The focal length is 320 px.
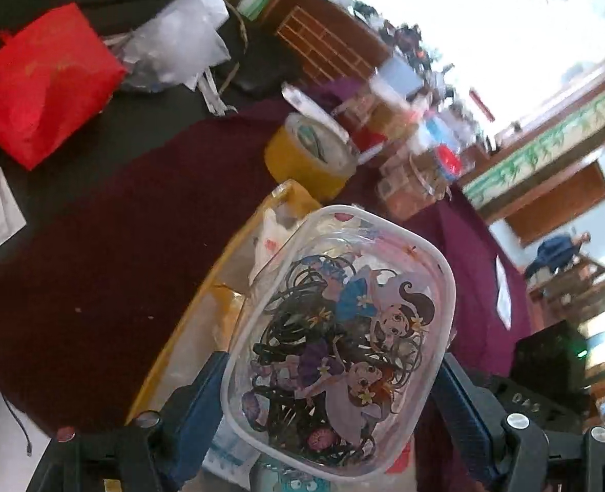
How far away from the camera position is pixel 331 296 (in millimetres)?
118

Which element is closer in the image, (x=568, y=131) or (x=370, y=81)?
(x=370, y=81)

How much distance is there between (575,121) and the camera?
0.97 m

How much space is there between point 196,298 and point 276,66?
118.6 centimetres

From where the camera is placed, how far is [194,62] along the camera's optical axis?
0.76 meters

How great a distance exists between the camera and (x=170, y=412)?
76 millimetres

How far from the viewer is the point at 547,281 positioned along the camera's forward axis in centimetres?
282.7

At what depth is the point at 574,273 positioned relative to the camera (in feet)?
8.70

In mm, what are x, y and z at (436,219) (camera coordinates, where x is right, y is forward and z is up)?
(277, 611, 58)

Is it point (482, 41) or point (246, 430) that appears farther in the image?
point (482, 41)

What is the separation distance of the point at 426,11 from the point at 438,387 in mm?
1577

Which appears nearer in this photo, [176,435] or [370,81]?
[176,435]

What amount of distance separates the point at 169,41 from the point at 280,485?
918 millimetres

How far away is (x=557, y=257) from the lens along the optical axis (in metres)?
2.51

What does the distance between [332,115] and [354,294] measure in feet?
1.56

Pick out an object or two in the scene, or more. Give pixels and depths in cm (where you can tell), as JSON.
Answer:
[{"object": "maroon tablecloth", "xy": [96, 277], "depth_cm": 19.2}, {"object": "red bag", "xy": [40, 82]}, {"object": "clear pouch", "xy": [337, 343]}, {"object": "yellow tray", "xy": [178, 328]}, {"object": "crumpled white bag", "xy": [178, 41], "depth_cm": 66.2}, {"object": "yellow tape roll", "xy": [311, 154]}]

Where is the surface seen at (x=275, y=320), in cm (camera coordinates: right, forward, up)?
(-1.0, 11.6, -2.8)

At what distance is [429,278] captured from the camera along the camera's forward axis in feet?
0.38
